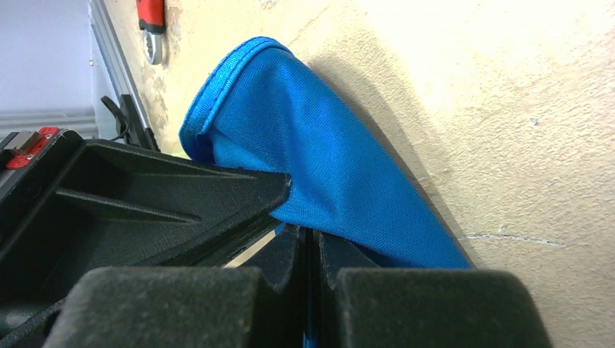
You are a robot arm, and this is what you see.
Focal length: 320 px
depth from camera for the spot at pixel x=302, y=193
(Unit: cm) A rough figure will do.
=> 11 cm
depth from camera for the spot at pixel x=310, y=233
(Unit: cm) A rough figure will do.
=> 11 cm
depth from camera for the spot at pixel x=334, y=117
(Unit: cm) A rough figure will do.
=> 11 cm
